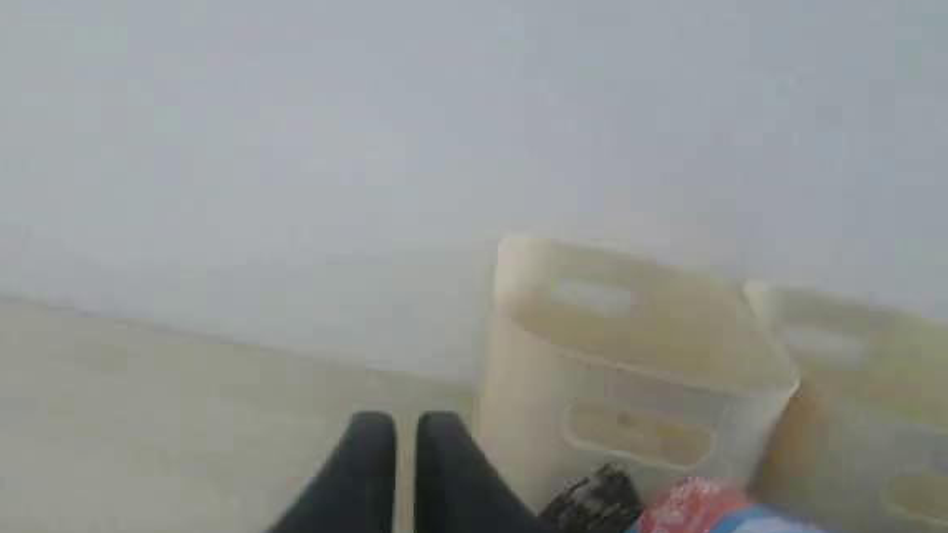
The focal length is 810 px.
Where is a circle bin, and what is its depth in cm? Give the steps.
Pixel: (641, 396)
Edge pixels: (487, 367), (781, 408)
Size in the image = √((781 - 487)² + (408 - 367)²) = 297 px
Actual size ≈ 16.1 cm
Distance from the camera = focal length × actual size / size in the image = 810 × 16.1 / 297 = 43.9 cm
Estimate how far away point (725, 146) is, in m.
0.65
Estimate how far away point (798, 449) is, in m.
0.48
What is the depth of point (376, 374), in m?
0.72
